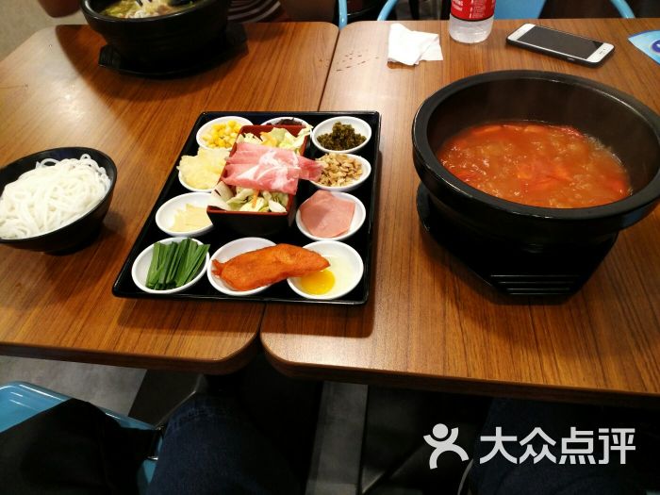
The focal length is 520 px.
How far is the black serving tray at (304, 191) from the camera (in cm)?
60.6
